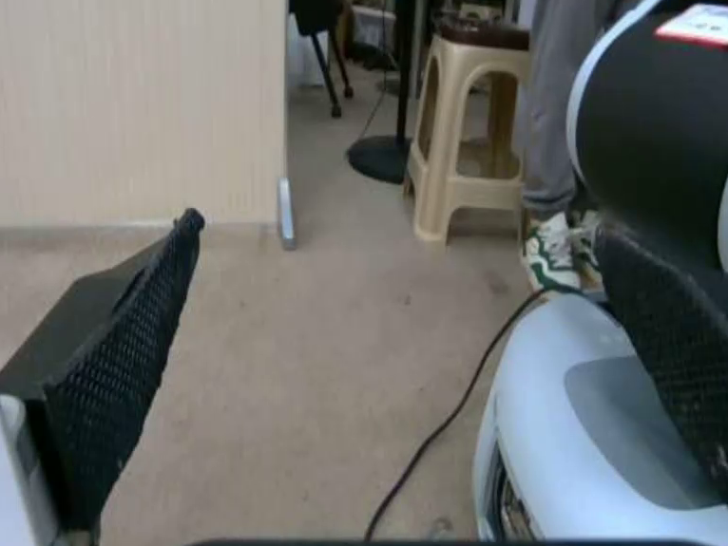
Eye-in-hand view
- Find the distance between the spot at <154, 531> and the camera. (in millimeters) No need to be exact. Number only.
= 620
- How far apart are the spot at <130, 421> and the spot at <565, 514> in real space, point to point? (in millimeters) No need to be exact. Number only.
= 434
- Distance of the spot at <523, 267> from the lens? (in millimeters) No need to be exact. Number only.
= 1264
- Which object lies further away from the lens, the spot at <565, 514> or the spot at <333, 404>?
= spot at <333, 404>
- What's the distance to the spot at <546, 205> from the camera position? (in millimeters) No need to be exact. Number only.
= 1157
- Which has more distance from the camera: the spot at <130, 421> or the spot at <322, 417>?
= spot at <322, 417>
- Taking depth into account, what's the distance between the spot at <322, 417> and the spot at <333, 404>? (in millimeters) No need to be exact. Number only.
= 32
